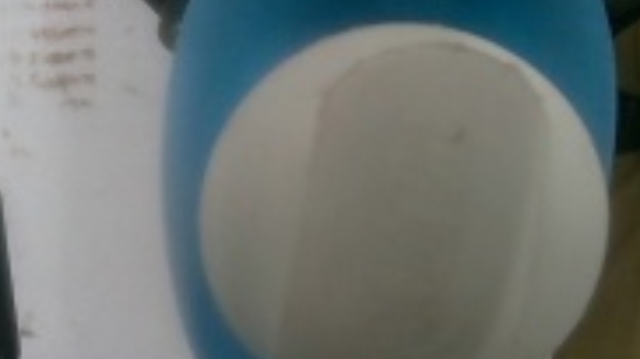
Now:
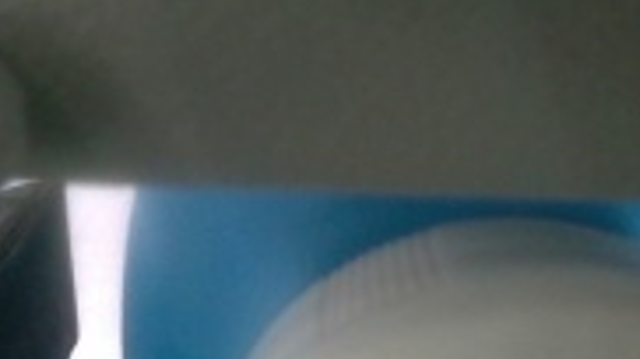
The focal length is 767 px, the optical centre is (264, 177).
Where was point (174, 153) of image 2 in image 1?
moved
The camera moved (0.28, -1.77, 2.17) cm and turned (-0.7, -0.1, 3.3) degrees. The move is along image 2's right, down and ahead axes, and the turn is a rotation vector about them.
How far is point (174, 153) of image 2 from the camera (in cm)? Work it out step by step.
Same point in image 1: it moved, so can't triangulate
Estimated depth ≈ 5.6 cm
